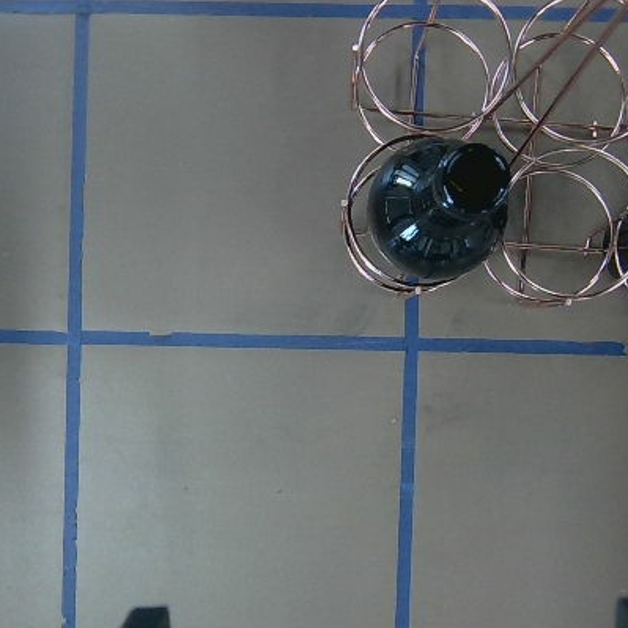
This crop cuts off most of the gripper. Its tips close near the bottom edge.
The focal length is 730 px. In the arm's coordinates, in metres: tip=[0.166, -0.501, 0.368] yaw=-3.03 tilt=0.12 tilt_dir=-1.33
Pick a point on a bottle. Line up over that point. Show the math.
Bottle: at (441, 192)
Going straight down, the gripper lands at: (360, 446)
Gap right in the picture ≈ 0.028 m
Gap up in the picture ≈ 0.122 m
Picture right, in the arm's axes = (cos(yaw), sin(yaw)) = (cos(-3.03), sin(-3.03)) = (-0.994, -0.111)
Picture up, in the arm's axes = (-sin(yaw), cos(yaw)) = (0.111, -0.994)
Move = gap right × picture right + gap up × picture up = 0.028 × (-0.994, -0.111) + 0.122 × (0.111, -0.994) = (-0.014, -0.124) m
Goal = tip + move = (0.166, -0.501) + (-0.014, -0.124) = (0.152, -0.625) m
Length of the move = √((-0.014)² + (-0.124)²) = 0.125 m
Lined up before moving (within 0.02 m)? 0.125 ≥ 0.02, so no
